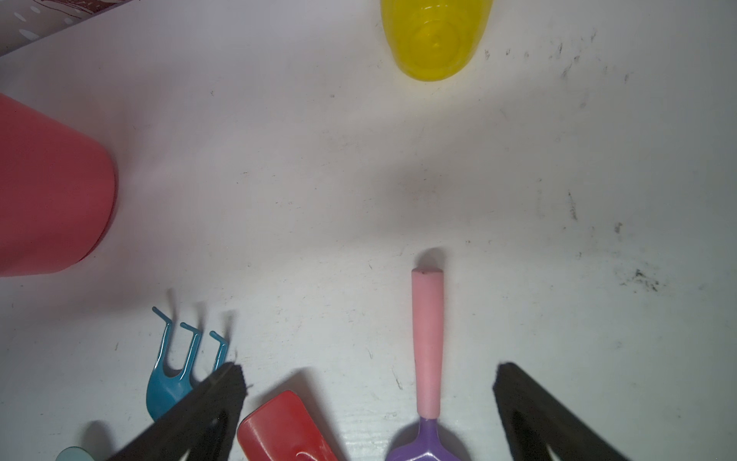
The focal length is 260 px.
* **the round pink plastic bucket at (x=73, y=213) lateral side vs the fingertips:** left
* **the pink handle at (x=428, y=293) from gripper fingertips:** 11.1cm
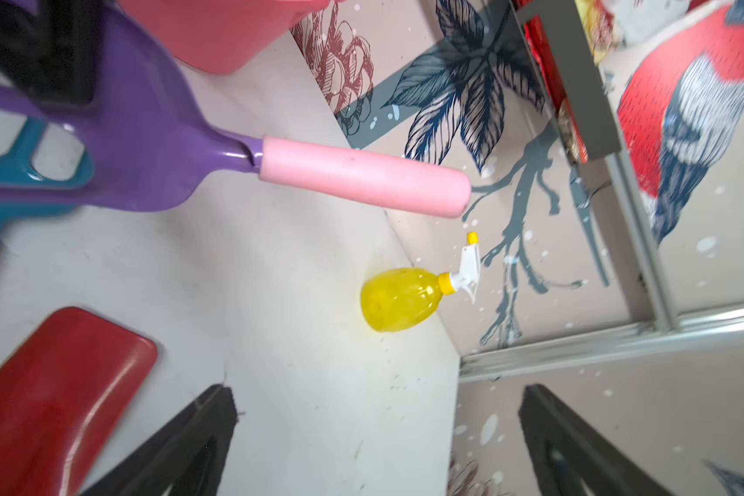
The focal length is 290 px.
* **the pink bucket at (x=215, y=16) lateral side vs the fingertips:** left
* **the pink handle at (x=390, y=182) from gripper fingertips:** 7.7cm
